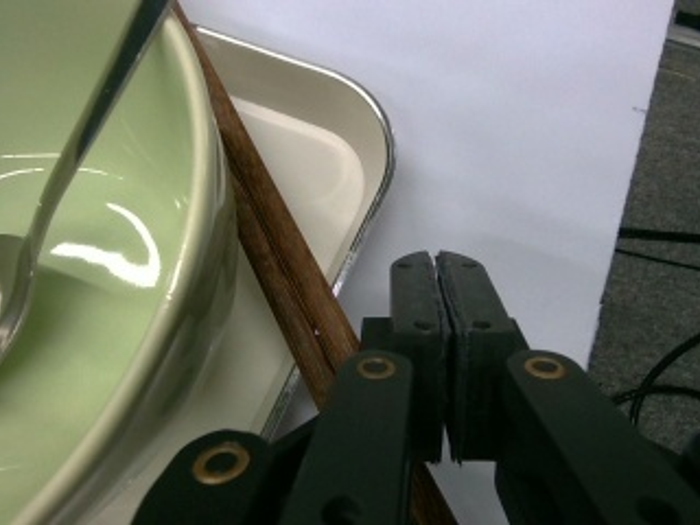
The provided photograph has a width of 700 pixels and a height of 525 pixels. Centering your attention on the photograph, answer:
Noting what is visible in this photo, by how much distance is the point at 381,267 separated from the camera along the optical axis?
0.130 metres

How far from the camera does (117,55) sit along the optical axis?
3.17 inches

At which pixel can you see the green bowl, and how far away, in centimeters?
(92,329), 11.8 centimeters

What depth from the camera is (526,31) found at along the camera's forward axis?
156 mm

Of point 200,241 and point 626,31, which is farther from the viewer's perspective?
point 626,31

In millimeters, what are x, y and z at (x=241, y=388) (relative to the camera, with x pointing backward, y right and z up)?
(-120, -26, -31)

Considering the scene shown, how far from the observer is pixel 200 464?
0.056 m

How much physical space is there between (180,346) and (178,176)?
56 mm

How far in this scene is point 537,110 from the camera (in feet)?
0.474

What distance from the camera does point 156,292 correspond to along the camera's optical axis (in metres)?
0.119

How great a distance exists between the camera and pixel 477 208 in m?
0.134

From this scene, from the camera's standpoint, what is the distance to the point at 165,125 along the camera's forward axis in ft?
0.326

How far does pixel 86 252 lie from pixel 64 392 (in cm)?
3.4

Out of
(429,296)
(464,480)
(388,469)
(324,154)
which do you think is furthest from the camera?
(324,154)

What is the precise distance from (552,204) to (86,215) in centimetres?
12.5

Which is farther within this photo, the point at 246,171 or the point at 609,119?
the point at 609,119

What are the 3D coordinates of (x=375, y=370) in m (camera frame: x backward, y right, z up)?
(-0.069, 0.004, -0.016)

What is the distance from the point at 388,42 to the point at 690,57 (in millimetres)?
1033

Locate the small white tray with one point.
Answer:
[362,130]
